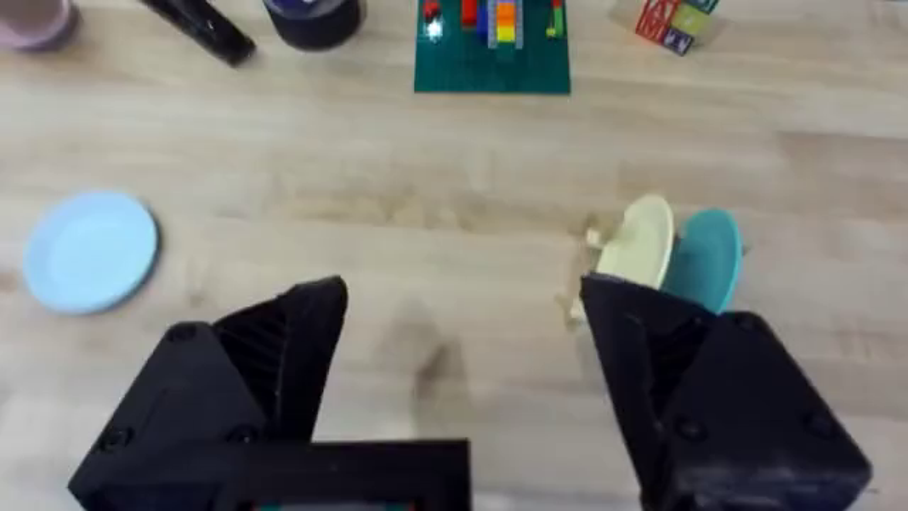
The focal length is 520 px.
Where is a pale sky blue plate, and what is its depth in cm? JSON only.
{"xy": [90, 251], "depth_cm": 46.9}
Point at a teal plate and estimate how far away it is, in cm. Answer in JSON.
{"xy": [711, 256], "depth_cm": 39.4}
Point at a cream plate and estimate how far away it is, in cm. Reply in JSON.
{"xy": [634, 249], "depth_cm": 40.9}
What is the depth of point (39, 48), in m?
0.545
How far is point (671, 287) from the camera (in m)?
0.439
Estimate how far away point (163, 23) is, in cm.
55.8
